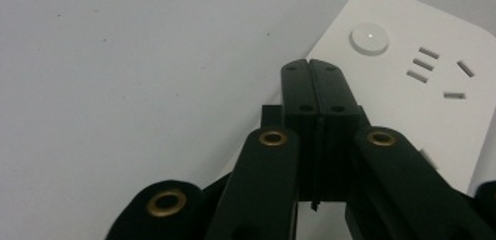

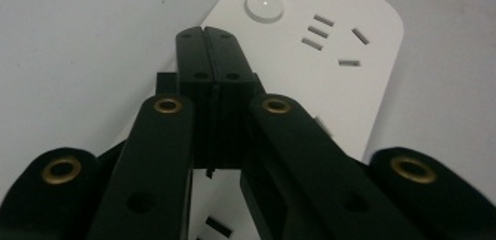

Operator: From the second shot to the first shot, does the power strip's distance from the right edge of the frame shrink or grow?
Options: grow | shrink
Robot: shrink
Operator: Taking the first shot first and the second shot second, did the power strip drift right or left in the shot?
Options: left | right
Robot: left
